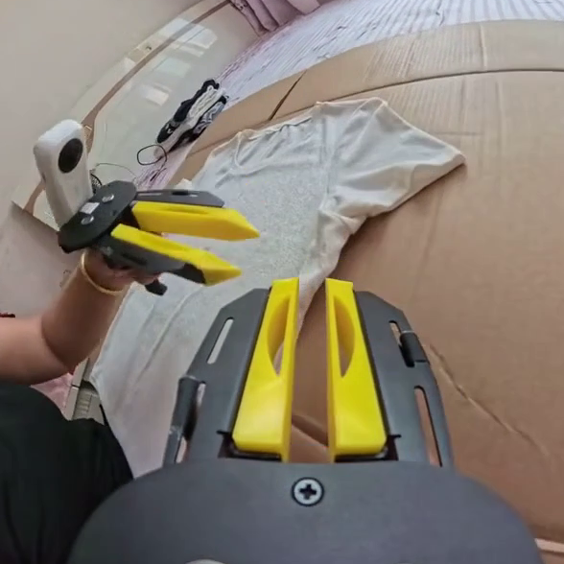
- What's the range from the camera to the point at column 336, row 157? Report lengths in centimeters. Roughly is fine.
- 34 cm.
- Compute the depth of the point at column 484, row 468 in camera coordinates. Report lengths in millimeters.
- 113 mm.
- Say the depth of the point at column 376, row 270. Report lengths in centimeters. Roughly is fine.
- 23 cm.
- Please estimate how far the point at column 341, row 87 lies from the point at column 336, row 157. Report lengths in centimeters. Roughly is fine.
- 25 cm.
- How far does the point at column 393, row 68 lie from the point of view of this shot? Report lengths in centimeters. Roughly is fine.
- 37 cm.
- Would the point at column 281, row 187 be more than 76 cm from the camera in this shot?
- No.
